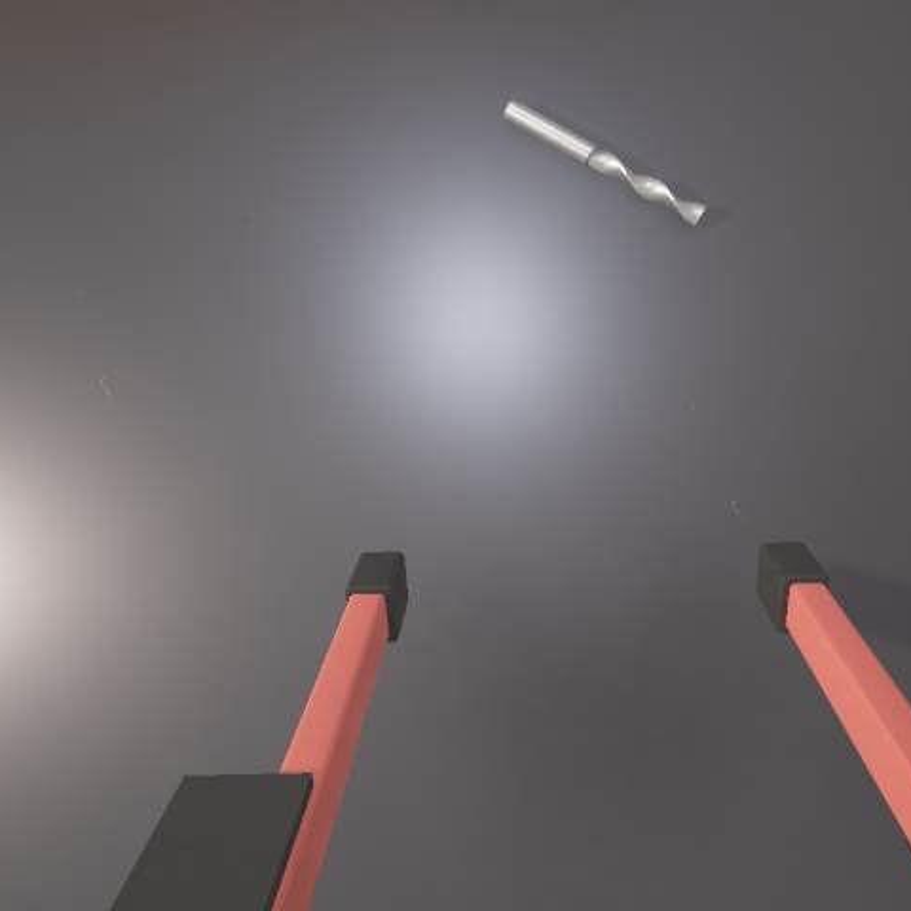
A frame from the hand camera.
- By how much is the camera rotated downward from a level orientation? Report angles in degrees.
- 77°
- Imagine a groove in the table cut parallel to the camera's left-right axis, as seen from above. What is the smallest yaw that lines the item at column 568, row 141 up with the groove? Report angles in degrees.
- 34°
